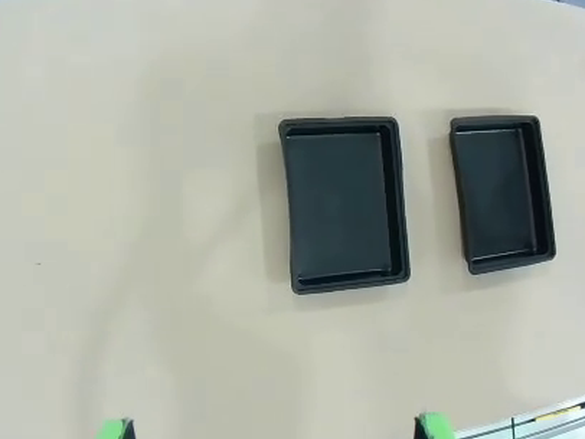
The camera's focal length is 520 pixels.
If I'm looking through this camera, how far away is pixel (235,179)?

58 cm

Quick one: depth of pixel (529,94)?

66 cm

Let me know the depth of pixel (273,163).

58 cm

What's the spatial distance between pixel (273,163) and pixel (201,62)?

14 cm

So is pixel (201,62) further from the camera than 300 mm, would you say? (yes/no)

yes

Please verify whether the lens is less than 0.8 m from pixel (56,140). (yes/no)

yes

